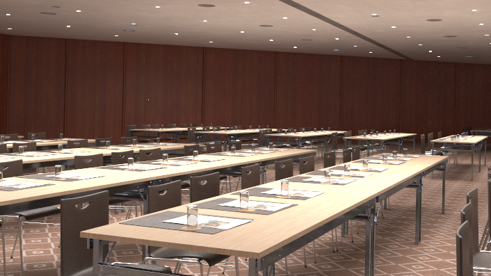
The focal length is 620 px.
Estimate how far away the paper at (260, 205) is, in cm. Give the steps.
Opposite edges: (219, 204), (290, 207)
Real size ≈ 45.5 cm
Size in pixels = √((290 - 219)² + (207 - 204)²) = 71 px
Depth = focal length × real size / size in pixels = 620 × 45.5 / 71 = 397.3 cm
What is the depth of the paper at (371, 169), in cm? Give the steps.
Opposite edges: (350, 167), (388, 168)
Real size ≈ 40.8 cm
Size in pixels = √((388 - 350)² + (168 - 167)²) = 38 px
Depth = focal length × real size / size in pixels = 620 × 40.8 / 38 = 665.7 cm
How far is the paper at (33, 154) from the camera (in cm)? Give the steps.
Opposite edges: (10, 154), (50, 154)
Real size ≈ 49.5 cm
Size in pixels = 50 - 10 = 40 px
Depth = focal length × real size / size in pixels = 620 × 49.5 / 40 = 767.2 cm
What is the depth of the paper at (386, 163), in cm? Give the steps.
Opposite edges: (367, 161), (405, 162)
Real size ≈ 45.7 cm
Size in pixels = √((405 - 367)² + (162 - 161)²) = 38 px
Depth = focal length × real size / size in pixels = 620 × 45.7 / 38 = 745.6 cm
